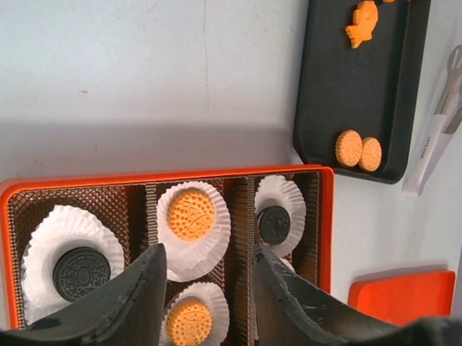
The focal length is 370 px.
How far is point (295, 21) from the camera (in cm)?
42.0
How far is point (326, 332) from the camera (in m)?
0.06
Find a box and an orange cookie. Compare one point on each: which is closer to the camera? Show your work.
Box: pixel (155, 179), depth ≈ 28.7 cm
Orange cookie: pixel (189, 322), depth ≈ 36.6 cm
Depths: 28.7 < 36.6
Answer: box
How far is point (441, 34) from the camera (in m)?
0.61
